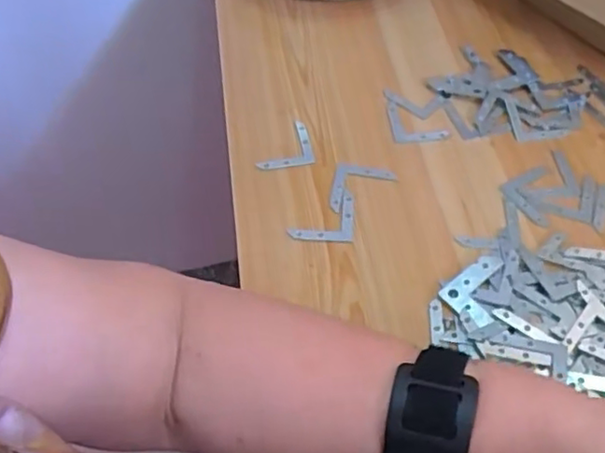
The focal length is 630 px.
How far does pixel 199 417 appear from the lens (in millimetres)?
305

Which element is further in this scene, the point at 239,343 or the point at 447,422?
the point at 239,343

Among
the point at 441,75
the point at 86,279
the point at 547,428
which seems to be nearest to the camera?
the point at 547,428

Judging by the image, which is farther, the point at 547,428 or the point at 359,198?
the point at 359,198

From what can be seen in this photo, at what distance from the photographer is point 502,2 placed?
1.867ft

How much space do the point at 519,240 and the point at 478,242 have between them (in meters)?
0.027

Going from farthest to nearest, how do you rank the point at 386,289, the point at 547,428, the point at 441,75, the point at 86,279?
the point at 441,75
the point at 386,289
the point at 86,279
the point at 547,428

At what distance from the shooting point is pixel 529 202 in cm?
42.9

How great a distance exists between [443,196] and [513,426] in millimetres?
206

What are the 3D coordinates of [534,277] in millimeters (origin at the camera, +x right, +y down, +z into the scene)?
(143, 31, 384)

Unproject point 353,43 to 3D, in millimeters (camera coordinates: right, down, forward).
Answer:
(44, -159, 544)

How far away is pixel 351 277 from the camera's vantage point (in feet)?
1.328

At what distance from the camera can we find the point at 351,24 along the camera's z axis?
55.9cm

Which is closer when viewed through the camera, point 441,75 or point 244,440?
point 244,440

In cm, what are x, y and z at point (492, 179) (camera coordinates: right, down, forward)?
(13.5, -3.4, 44.3)

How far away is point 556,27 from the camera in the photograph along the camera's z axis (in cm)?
53.8

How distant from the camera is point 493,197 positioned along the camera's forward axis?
0.432 meters

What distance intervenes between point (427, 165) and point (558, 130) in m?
0.114

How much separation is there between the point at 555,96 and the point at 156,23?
1.026ft

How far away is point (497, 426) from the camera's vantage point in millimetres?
256

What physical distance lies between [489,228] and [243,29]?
26.8 centimetres

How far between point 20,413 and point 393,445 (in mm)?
150

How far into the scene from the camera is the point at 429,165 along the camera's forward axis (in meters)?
0.454
